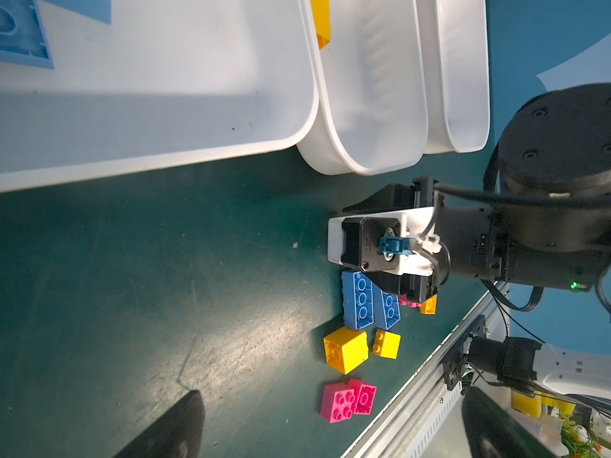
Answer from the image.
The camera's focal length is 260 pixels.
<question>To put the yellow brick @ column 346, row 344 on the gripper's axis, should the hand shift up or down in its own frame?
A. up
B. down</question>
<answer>B</answer>
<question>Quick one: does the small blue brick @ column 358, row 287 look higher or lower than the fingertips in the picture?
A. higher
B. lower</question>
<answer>A</answer>
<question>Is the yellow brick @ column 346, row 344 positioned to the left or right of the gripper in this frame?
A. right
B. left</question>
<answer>A</answer>
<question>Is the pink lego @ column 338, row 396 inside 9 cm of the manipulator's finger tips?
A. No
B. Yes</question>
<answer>A</answer>
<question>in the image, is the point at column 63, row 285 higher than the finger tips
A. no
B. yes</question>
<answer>B</answer>
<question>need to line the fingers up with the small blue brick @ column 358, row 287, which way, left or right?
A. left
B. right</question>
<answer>B</answer>
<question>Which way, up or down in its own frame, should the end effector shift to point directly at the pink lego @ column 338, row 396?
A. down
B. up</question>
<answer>A</answer>
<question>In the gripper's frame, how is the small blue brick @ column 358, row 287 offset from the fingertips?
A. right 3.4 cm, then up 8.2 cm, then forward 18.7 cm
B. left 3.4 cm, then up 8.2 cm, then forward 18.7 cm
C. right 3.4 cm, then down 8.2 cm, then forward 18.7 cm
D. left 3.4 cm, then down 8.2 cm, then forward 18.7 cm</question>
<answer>C</answer>
